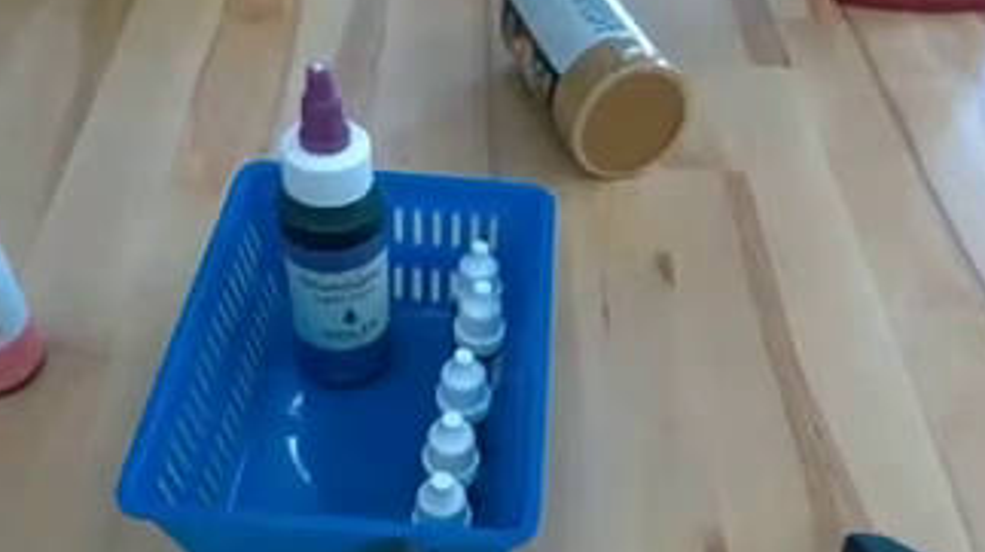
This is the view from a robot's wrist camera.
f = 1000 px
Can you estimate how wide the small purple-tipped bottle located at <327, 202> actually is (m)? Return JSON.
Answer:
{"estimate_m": 0.031}
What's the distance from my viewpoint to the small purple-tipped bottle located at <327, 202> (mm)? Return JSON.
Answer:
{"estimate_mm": 301}
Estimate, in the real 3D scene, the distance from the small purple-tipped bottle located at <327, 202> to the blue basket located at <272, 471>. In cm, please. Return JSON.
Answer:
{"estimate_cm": 9.5}
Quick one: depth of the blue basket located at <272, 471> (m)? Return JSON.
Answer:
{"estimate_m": 0.339}
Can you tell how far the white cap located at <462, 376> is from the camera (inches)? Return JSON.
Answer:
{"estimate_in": 12.5}
